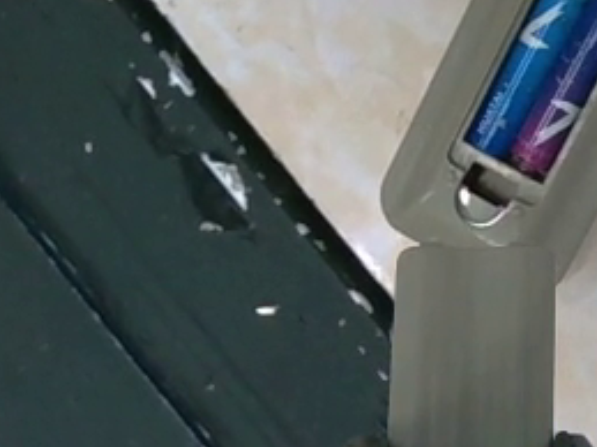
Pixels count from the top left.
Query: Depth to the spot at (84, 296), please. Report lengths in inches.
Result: 11.3
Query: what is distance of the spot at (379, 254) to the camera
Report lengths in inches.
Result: 10.3
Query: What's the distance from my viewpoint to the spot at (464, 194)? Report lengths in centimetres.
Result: 22.9
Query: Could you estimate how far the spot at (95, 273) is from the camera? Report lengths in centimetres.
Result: 28.9
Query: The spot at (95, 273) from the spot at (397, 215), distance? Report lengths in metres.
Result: 0.094
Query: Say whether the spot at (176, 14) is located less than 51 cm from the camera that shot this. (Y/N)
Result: Y
